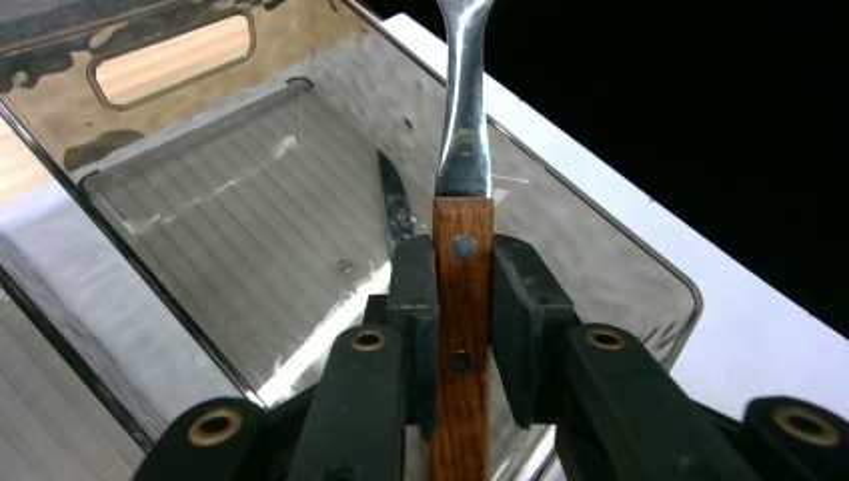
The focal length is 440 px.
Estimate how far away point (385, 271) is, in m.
0.237
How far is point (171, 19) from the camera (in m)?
0.206
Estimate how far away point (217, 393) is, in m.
0.189
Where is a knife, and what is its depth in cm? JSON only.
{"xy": [463, 205], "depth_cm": 8.9}
